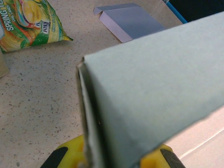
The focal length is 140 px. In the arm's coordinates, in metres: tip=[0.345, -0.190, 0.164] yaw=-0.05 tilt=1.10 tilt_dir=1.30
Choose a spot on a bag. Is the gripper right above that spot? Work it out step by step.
Bag: at (28, 21)
Going straight down, the gripper lands at: (75, 155)
Offset right in the picture: about -0.132 m
Offset up in the picture: about 0.218 m
Picture right, in the arm's axes = (cos(yaw), sin(yaw)) = (cos(-0.05), sin(-0.05)) = (0.999, -0.050)
Picture up, in the arm's axes = (-sin(yaw), cos(yaw)) = (0.050, 0.999)
Move = offset right * picture right + offset up * picture up = -0.132 * (0.999, -0.050) + 0.218 * (0.050, 0.999) = (-0.121, 0.224) m
Goal = tip + move = (0.345, -0.190) + (-0.121, 0.224) = (0.224, 0.034) m
Distance to move = sqrt((-0.121)^2 + 0.224^2) = 0.255 m
Lined up (within 0.02 m)? 0.255 >= 0.02, so no
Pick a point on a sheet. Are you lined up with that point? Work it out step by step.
Sheet: at (129, 19)
Going straight down, the gripper lands at: (75, 155)
Offset right in the picture: about 0.106 m
Offset up in the picture: about 0.395 m
Picture right, in the arm's axes = (cos(yaw), sin(yaw)) = (cos(-0.05), sin(-0.05)) = (0.999, -0.050)
Picture up, in the arm's axes = (-sin(yaw), cos(yaw)) = (0.050, 0.999)
Move = offset right * picture right + offset up * picture up = 0.106 * (0.999, -0.050) + 0.395 * (0.050, 0.999) = (0.126, 0.389) m
Goal = tip + move = (0.345, -0.190) + (0.126, 0.389) = (0.471, 0.199) m
Distance to move = sqrt(0.126^2 + 0.389^2) = 0.409 m
Lined up (within 0.02 m)? 0.409 >= 0.02, so no
